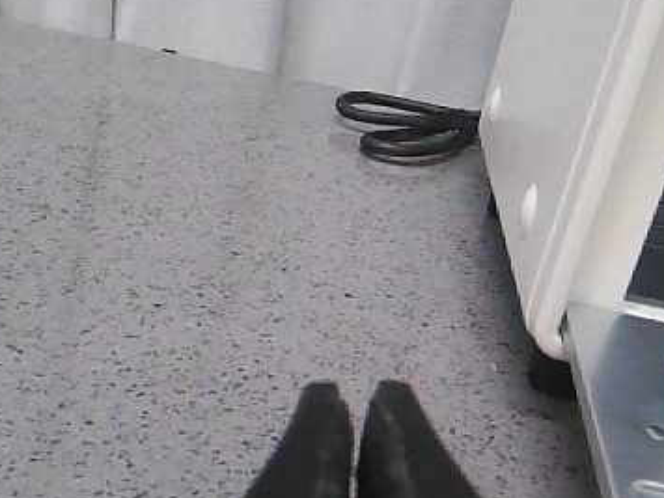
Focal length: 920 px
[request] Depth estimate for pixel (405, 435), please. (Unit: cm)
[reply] Maybe 9.7 centimetres.
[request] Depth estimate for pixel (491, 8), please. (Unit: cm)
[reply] 56.0 centimetres.
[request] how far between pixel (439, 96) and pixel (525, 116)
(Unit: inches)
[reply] About 9.5 inches, straight-line.
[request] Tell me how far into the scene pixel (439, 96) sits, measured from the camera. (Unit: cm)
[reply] Somewhere near 59.1 centimetres.
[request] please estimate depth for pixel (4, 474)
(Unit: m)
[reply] Somewhere near 0.242 metres.
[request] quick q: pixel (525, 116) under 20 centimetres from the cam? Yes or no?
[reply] No
